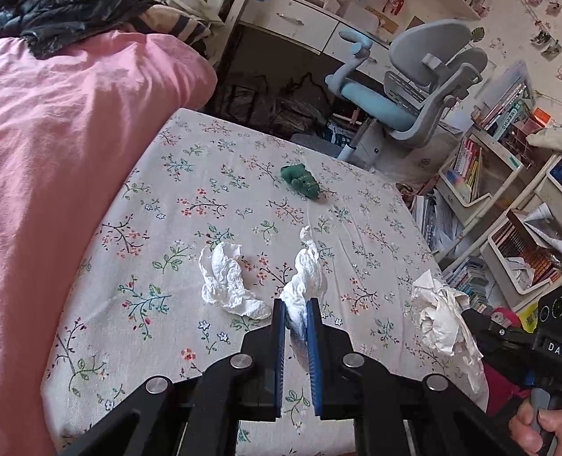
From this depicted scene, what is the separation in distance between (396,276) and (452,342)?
0.22 m

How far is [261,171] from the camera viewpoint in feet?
1.35

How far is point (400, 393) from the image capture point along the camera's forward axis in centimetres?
6.5

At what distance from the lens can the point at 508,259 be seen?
0.64m

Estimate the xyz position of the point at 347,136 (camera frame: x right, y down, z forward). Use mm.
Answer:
(401, -564, 1582)

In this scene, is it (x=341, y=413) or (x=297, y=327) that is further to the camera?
(x=297, y=327)

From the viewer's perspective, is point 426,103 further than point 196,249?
Yes

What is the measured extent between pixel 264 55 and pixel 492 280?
5.763ft

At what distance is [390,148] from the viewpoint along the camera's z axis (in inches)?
46.92

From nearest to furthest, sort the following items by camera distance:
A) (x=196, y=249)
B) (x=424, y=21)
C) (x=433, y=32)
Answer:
(x=196, y=249)
(x=433, y=32)
(x=424, y=21)

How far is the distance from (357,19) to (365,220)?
1.57 metres

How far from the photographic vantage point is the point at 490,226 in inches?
29.28

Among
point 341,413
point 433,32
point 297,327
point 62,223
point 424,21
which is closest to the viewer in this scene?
point 341,413

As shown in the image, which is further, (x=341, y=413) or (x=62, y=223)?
(x=62, y=223)

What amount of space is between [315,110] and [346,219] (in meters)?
1.39

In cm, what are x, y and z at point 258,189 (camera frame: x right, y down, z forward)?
(-3.1, -5.4, 37.7)

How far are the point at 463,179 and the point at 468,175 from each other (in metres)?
0.03

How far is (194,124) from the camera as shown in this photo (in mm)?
428

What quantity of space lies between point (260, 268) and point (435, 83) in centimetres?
89.3

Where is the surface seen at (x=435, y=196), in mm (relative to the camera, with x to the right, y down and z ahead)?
(666, -145, 1050)

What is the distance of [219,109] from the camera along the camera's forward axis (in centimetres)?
142.4

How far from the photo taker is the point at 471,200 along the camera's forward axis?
0.84 meters

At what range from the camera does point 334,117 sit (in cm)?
166.3
